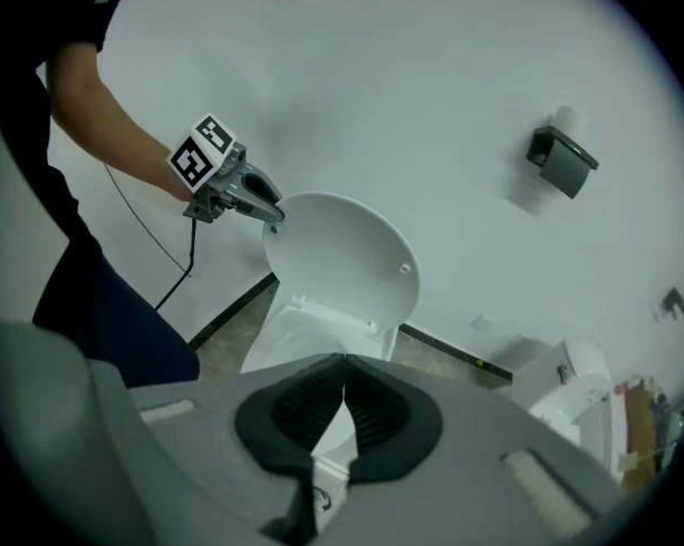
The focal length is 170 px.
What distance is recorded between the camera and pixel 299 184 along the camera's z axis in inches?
30.71

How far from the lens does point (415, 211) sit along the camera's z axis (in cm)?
57.4

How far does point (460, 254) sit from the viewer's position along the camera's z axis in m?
0.57

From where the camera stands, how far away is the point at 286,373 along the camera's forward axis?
0.08 metres

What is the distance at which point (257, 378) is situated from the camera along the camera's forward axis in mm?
69

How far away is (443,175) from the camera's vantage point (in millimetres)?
453

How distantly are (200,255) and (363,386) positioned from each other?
928 millimetres

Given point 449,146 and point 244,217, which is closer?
point 449,146

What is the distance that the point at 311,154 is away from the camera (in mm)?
646

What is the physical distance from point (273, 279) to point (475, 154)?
1.32 m

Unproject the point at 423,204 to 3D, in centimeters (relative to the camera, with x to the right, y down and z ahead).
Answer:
(29.1, -24.6, 54.5)

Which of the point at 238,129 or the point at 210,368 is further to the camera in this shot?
the point at 210,368

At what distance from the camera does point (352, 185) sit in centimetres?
64.7

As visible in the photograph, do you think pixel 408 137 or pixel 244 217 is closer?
pixel 408 137

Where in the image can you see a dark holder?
(565, 159)

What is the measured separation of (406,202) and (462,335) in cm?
75.6

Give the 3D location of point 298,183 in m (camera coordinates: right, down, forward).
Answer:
(-0.220, -0.451, 0.775)

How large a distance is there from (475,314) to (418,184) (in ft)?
2.10

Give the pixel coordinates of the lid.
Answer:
[338,254]
